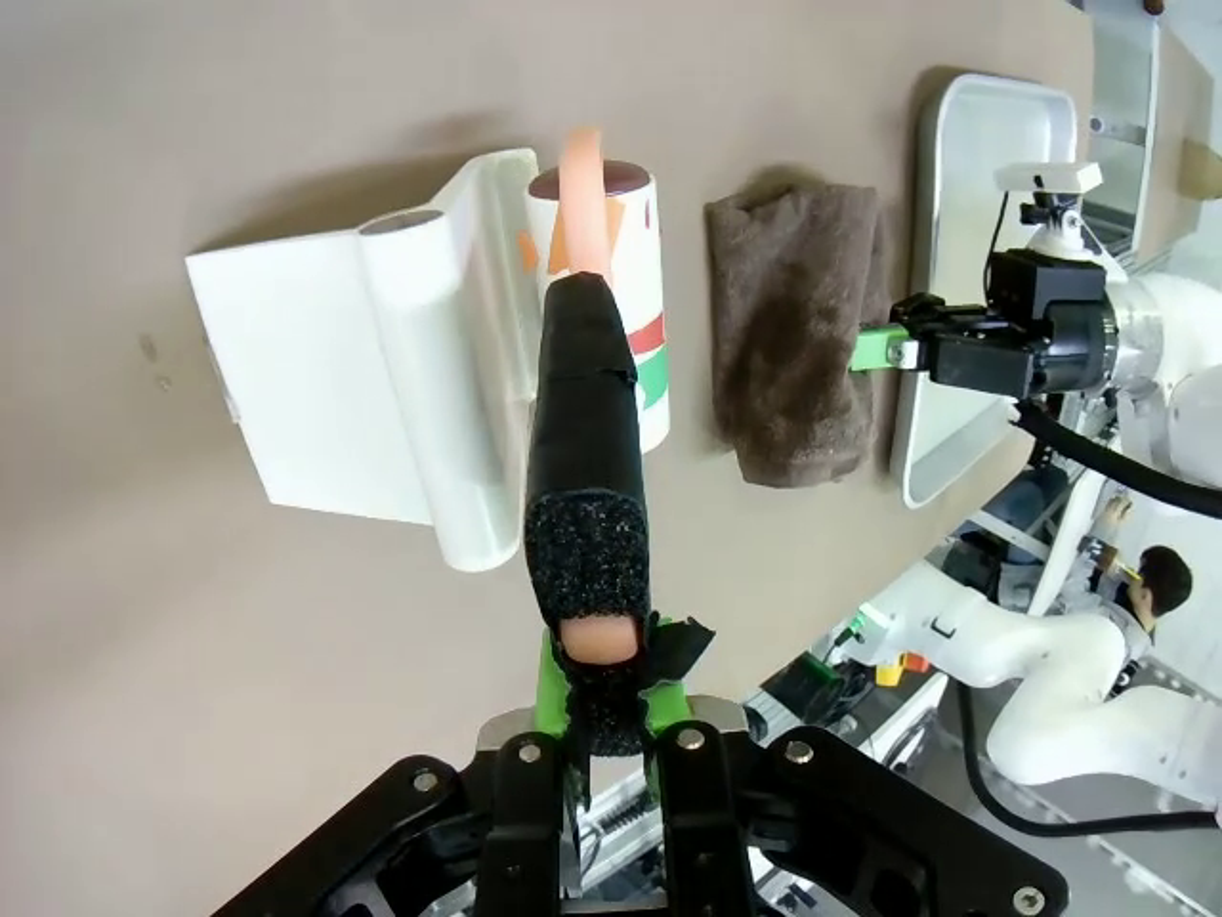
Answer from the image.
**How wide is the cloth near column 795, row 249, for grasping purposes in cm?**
7.8 cm.

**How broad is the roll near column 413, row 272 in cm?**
2.3 cm.

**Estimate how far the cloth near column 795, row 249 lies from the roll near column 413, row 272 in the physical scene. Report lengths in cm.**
24.7 cm.

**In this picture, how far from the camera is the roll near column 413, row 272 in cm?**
15.9 cm.

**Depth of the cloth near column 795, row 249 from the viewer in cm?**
34.6 cm.

